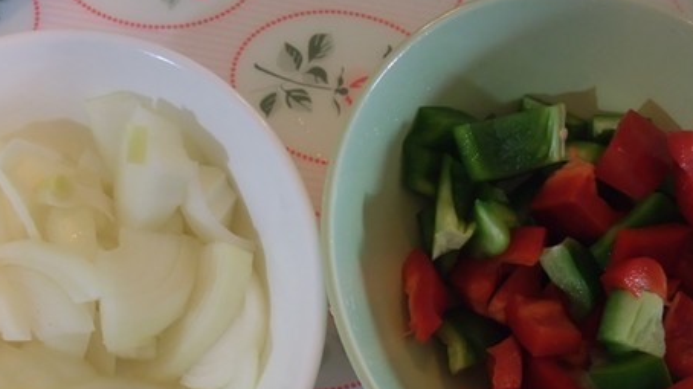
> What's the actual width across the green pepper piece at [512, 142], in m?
0.016 m
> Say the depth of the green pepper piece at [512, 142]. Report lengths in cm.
37.0 cm
